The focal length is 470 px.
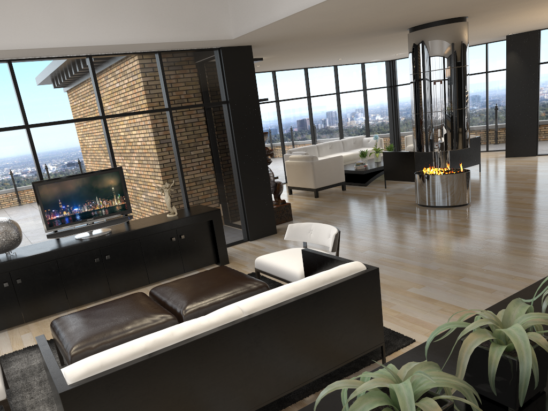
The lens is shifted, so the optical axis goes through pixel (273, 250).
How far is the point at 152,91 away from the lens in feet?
19.9

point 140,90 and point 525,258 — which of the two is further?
point 140,90

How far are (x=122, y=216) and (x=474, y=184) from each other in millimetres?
6535

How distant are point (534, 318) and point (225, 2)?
5682 mm

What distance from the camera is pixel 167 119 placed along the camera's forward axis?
245 inches

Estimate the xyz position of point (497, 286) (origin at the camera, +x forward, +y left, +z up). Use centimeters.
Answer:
(440, -209, -33)

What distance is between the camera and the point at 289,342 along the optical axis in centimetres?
283

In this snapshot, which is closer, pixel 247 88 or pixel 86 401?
pixel 86 401

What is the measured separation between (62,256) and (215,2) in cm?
346

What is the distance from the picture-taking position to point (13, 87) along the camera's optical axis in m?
5.22

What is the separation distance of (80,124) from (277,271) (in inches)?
123

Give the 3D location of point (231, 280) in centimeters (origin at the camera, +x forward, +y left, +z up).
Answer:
(410, 36, -26)

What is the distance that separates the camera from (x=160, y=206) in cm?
636

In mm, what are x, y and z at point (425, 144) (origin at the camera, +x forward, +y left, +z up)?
(7382, -2371, 1665)

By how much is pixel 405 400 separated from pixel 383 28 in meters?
6.88

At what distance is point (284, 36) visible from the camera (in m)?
6.17

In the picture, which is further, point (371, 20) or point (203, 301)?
point (371, 20)

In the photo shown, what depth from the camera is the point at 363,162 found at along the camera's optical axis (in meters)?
10.3

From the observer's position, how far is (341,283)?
118 inches

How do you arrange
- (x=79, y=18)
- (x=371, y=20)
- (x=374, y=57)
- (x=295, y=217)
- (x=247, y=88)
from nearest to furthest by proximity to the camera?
(x=79, y=18), (x=371, y=20), (x=247, y=88), (x=295, y=217), (x=374, y=57)

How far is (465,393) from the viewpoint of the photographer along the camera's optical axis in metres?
0.99

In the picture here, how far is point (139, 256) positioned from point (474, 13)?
557 centimetres

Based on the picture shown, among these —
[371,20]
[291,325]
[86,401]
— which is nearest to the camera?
[86,401]
